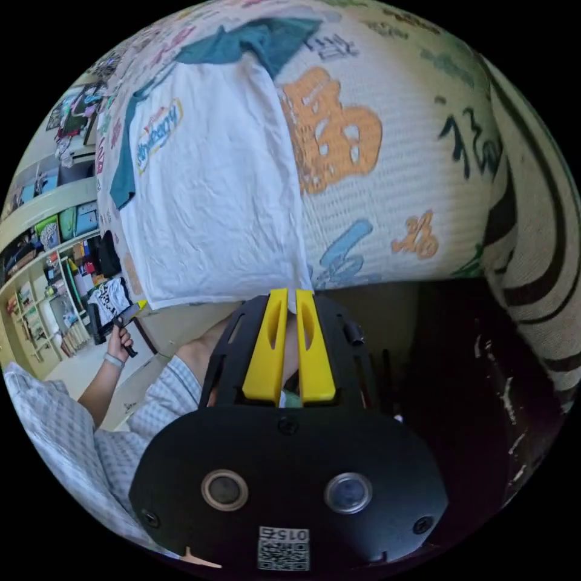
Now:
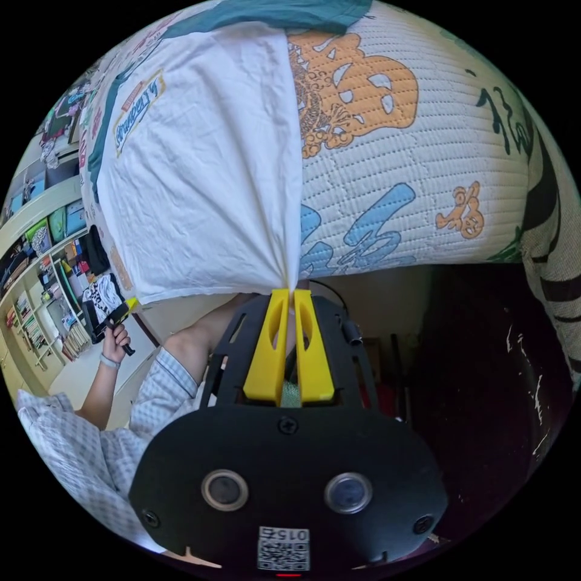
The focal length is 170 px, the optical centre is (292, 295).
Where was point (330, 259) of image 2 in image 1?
[311, 276]
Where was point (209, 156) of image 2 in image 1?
[222, 192]
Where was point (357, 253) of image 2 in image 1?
[331, 272]
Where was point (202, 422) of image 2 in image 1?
on the gripper
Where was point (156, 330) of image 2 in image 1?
[155, 338]
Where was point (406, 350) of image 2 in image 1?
[398, 365]
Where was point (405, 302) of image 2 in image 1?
[396, 319]
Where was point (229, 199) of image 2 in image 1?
[236, 228]
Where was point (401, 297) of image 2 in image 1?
[392, 314]
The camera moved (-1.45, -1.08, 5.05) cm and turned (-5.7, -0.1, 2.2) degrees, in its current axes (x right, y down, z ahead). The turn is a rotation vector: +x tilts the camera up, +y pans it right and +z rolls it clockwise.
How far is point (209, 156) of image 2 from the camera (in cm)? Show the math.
In image 1: (222, 192)
Lens distortion: too large to triangulate
Depth by eye ≈ 12.6 cm
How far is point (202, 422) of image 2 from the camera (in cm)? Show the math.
In image 1: it moves with the camera, so can't triangulate
Depth by eye ≈ 4.3 cm
